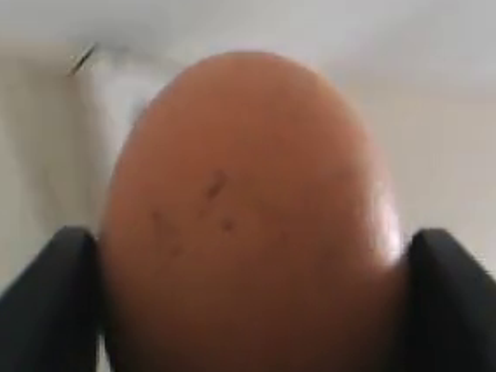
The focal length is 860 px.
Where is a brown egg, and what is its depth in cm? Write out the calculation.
Location: (252, 245)
Edges: (105, 286), (405, 270)
Apparent span = sqrt((405 - 105)^2 + (286 - 270)^2) = 300 px
Real span ≈ 3.6 cm
Distance = focal length * real span / apparent span = 860 * 3.6 / 300 = 10.3 cm
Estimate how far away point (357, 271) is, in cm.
9.9
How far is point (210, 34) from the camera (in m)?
0.644
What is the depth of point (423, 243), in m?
0.114
